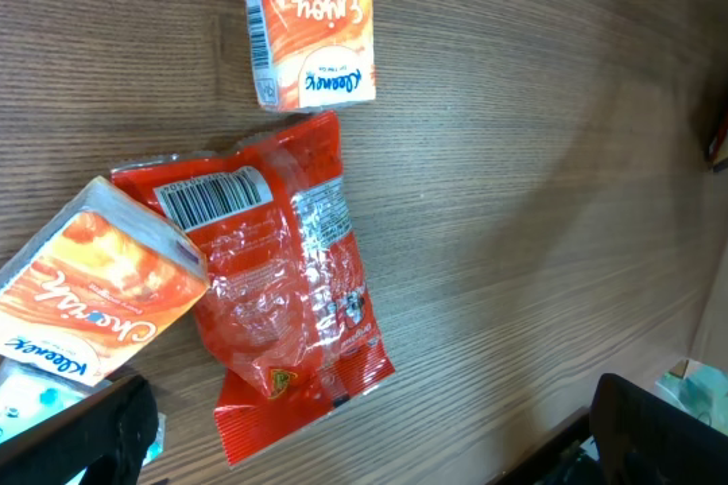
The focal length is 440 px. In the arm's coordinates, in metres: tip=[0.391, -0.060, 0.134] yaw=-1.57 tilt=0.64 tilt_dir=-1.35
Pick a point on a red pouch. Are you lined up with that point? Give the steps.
Red pouch: pixel (255, 202)
Where the gripper would land if lowered vertically: (211, 251)
Error right in the picture ≈ 0.021 m
Error up in the picture ≈ 0.018 m
Picture right, in the arm's axes = (cos(yaw), sin(yaw)) = (cos(-1.57), sin(-1.57)) = (0.001, -1.000)
Picture up, in the arm's axes = (-sin(yaw), cos(yaw)) = (1.000, 0.001)
Move = error right * picture right + error up * picture up = 0.021 * (0.001, -1.000) + 0.018 * (1.000, 0.001) = (0.018, -0.021) m
New position = tip + move = (0.391, -0.060) + (0.018, -0.021) = (0.409, -0.081) m
Length of the move = sqrt(0.018^2 + (-0.021)^2) = 0.028 m
Lined up (within 0.02 m)? 0.028 >= 0.02, so no
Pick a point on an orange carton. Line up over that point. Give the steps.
Orange carton: pixel (101, 280)
Where the gripper would land if lowered vertically: (211, 251)
Error right in the picture ≈ -0.041 m
Error up in the picture ≈ 0.000 m
Picture right, in the arm's axes = (cos(yaw), sin(yaw)) = (cos(-1.57), sin(-1.57)) = (0.001, -1.000)
Picture up, in the arm's axes = (-sin(yaw), cos(yaw)) = (1.000, 0.001)
Move = error right * picture right + error up * picture up = -0.041 * (0.001, -1.000) + 0.000 * (1.000, 0.001) = (0.000, 0.041) m
New position = tip + move = (0.391, -0.060) + (0.000, 0.041) = (0.391, -0.019) m
Length of the move = sqrt(0.000^2 + 0.041^2) = 0.041 m
Lined up before moving (within 0.02 m)? 0.041 >= 0.02, so no
